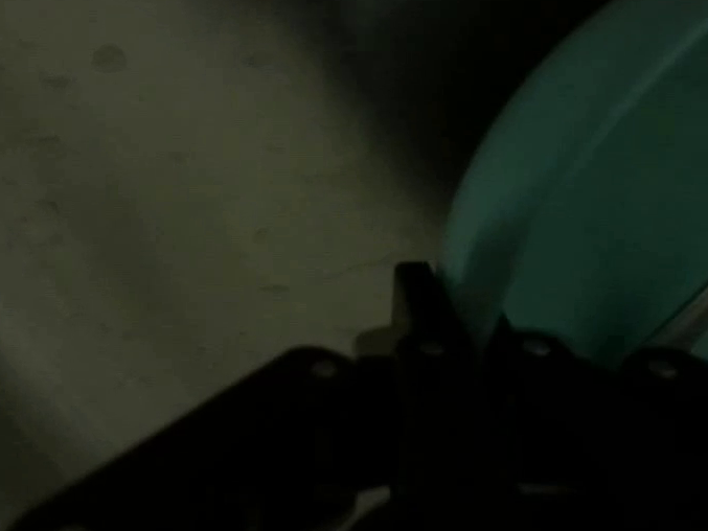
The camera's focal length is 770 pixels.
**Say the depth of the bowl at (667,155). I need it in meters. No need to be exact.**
~0.19 m

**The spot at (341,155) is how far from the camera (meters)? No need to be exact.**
~0.22 m

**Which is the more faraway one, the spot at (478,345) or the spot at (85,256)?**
the spot at (85,256)

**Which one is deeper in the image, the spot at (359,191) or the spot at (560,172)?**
the spot at (359,191)

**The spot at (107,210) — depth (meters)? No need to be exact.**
~0.22 m

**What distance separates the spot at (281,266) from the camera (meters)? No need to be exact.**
~0.24 m

